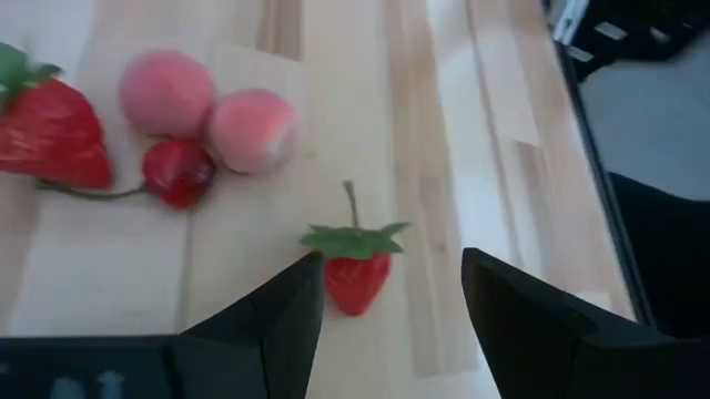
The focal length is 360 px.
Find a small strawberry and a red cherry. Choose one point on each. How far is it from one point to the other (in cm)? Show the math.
Small strawberry: at (357, 275), depth ~ 13.5 cm
Red cherry: at (178, 172), depth ~ 12.4 cm
Gap in the image plane ~ 7.3 cm
Depth gap = 13.5 - 12.4 = 1.1 cm
Straight-line distance = sqrt(gap in the image plane**2 + depth gap**2) = sqrt(7.3**2 + 1.1**2) = 7.4 cm
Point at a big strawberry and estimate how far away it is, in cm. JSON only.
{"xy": [50, 126], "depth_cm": 10.2}
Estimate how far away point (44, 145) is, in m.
0.102
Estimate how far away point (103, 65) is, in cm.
13.8
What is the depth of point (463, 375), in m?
0.162
